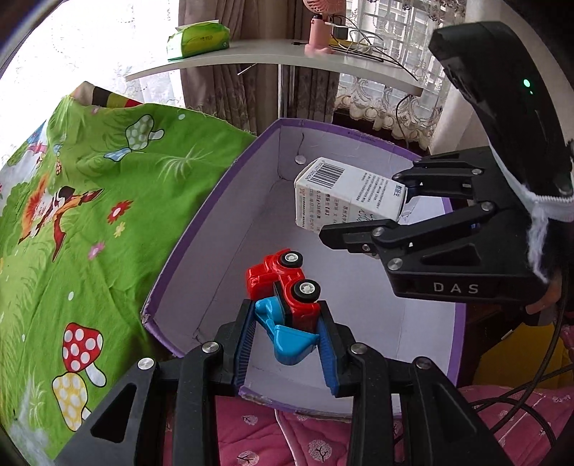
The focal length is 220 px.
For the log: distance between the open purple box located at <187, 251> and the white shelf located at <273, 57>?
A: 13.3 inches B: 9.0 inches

A

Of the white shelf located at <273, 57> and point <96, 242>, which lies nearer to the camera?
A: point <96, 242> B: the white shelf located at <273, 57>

A

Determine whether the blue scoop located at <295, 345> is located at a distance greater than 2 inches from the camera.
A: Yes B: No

A

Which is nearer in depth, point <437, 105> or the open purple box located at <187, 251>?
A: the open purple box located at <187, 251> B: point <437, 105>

A

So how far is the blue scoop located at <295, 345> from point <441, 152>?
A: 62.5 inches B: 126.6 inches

A

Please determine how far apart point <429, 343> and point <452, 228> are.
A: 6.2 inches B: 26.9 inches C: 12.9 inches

A

